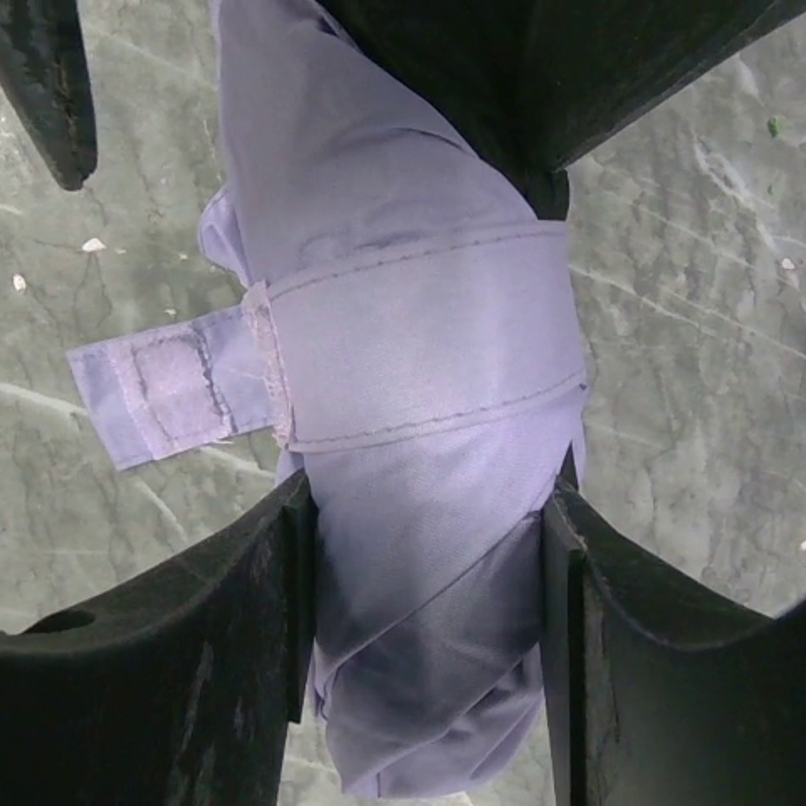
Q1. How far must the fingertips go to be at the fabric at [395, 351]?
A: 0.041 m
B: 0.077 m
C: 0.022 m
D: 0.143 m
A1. A

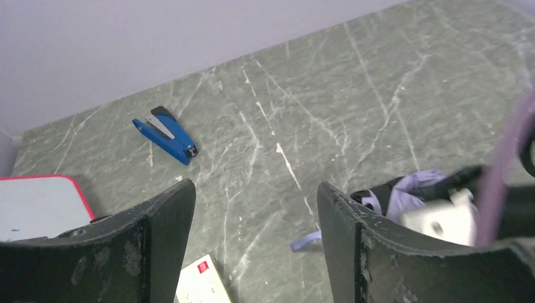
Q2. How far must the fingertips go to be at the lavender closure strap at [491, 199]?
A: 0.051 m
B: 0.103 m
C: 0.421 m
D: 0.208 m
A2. D

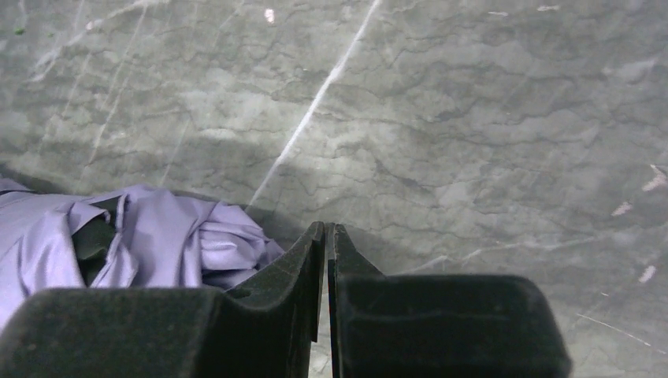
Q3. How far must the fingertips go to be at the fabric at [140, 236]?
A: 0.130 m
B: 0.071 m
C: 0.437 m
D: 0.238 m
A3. B

